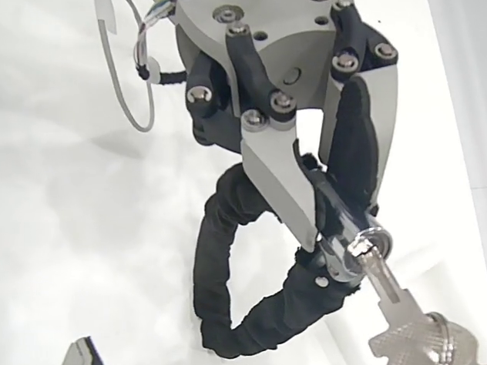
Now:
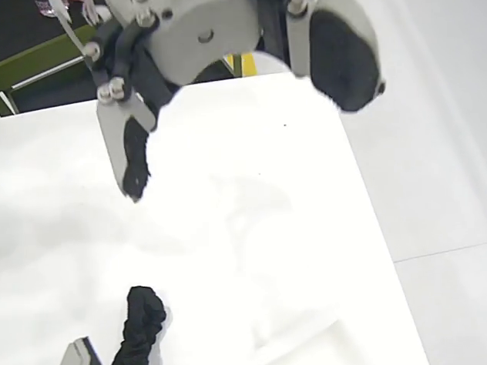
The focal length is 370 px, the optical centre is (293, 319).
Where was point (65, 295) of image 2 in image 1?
[123, 194]
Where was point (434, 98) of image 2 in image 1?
[447, 20]
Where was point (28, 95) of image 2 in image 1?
out of view
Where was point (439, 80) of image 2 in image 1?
[455, 1]
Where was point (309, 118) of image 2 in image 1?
[399, 22]
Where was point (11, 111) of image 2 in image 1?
out of view
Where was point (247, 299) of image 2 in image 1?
hidden
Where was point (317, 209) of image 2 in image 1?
[404, 135]
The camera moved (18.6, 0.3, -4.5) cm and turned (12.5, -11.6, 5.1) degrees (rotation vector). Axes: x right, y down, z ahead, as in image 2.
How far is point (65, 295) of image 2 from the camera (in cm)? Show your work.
Match in image 1: (123, 194)
Lens distortion: small
With the camera's turn undone = (123, 194) rotated by (-12.5, 11.6, -5.1) degrees = (206, 295)
Disparity in x = 206 - 65 = 141 px
Pixels from centre = 206 - 293 = -87 px
Depth = (focal length × move right - pixels from centre × move ahead) / disparity = (370 × 18.6 - (-87) × (-4.5)) / 141 = (6882 - 391.5) / 141 = 6490.5 / 141 = 46.0 cm
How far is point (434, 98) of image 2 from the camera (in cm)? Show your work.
Match in image 1: (447, 20)
Lens distortion: too large to triangulate
Depth ≈ 135.2 cm
